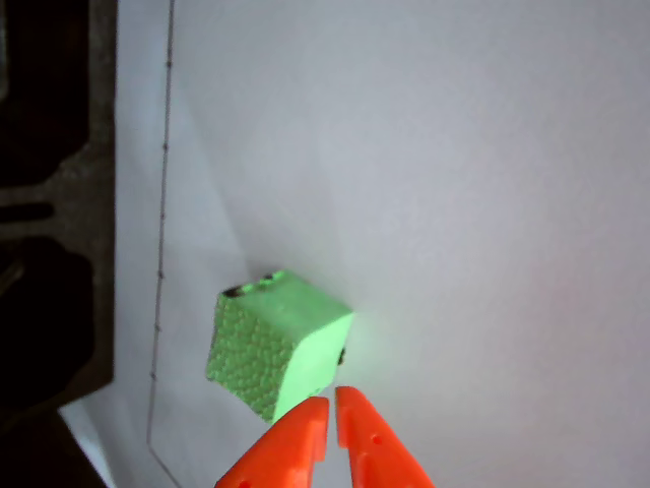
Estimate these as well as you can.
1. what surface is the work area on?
It's a white, paper-like sheet with a thin dark line drawn on it.
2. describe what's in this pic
A wrist camera view shows orange gripper fingers near a green block with a bumpy textured face, on a white sheet with a thin marked line, and a dark metal structure at the left.
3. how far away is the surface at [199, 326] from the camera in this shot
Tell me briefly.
Estimated at 6.9 inches.
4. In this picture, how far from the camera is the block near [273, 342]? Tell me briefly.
That's 4.0 inches.
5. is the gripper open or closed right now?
The gripper looks nearly closed, with just a narrow gap between the fingertips.
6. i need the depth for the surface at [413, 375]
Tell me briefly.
4.4 inches or so.
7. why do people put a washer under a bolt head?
A washer spreads the clamping load and protects the surface underneath.
